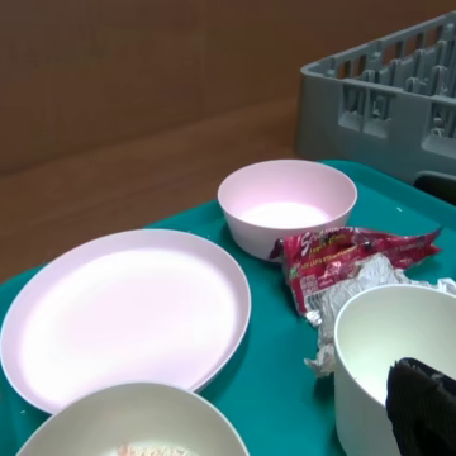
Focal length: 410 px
If the gripper closed right now aiming at the smooth white cup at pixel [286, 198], on which side of the gripper, from the camera's view, would the smooth white cup be left behind, left or right?

Right.

Holding the smooth white cup still, which way must the gripper be shifted, left or right as the camera sees it, to end up at the smooth white cup?

Right.

